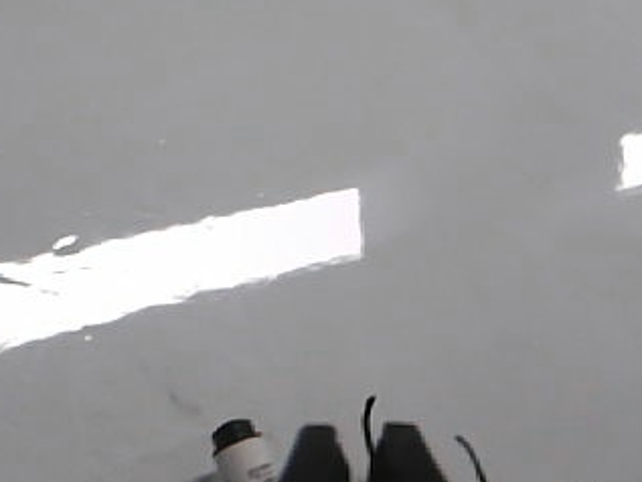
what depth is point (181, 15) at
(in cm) ~40.0 cm
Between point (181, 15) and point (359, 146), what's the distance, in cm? ~8.8 cm
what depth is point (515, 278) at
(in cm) ~39.7 cm
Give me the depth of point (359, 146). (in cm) ~40.1 cm
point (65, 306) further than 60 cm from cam no
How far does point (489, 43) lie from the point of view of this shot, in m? ~0.457 m
